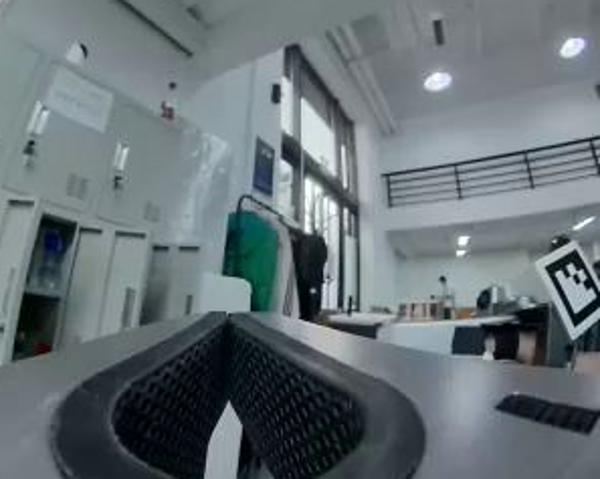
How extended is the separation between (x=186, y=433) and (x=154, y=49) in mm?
1999

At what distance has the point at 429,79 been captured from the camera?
16.011 feet

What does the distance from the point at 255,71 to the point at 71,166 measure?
2.233 meters

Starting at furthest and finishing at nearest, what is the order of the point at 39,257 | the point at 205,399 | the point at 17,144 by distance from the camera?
the point at 39,257 > the point at 17,144 > the point at 205,399

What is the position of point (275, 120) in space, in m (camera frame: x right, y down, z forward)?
(-0.200, -1.114, 2.752)

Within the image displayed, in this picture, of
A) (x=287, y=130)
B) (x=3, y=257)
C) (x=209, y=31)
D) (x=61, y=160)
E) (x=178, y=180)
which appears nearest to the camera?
(x=3, y=257)

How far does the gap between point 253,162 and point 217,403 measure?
241.9 cm

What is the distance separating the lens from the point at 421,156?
6.001 m

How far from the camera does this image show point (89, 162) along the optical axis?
0.764 m

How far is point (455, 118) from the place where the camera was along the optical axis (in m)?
5.582

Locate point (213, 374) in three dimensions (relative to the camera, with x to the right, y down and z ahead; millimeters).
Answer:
(-28, 49, 104)

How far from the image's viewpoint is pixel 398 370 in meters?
0.082

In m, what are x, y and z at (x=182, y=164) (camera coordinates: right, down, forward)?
(-0.502, -0.317, 1.235)

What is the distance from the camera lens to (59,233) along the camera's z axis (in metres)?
0.759

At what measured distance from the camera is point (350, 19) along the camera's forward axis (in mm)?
1440

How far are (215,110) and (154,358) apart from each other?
86.44 inches

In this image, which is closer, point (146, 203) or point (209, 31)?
point (146, 203)

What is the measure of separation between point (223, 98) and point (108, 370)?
2323 mm

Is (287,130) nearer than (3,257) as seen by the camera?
No

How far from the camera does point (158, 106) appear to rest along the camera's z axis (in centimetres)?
152.4

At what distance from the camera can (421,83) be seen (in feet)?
16.668

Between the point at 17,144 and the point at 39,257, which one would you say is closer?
the point at 17,144

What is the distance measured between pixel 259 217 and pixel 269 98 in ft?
4.647
